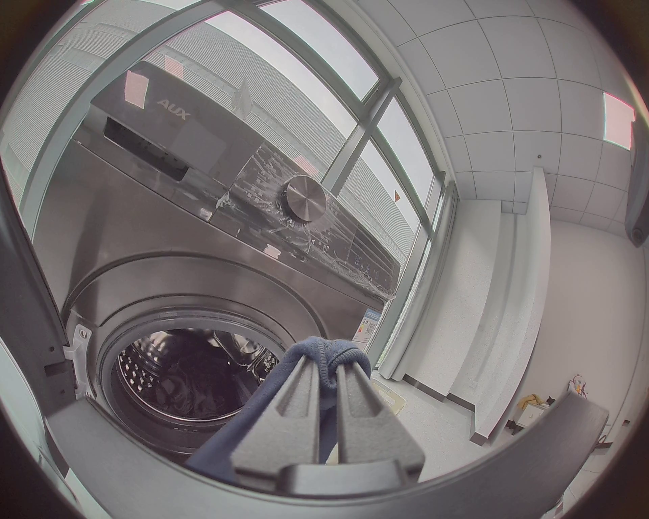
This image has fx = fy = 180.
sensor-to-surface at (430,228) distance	2.1 meters
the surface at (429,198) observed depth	2.1 meters
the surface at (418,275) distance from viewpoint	2.1 meters
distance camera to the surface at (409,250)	2.0 meters
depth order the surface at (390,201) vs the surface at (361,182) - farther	The surface at (390,201)
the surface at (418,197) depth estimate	1.8 meters
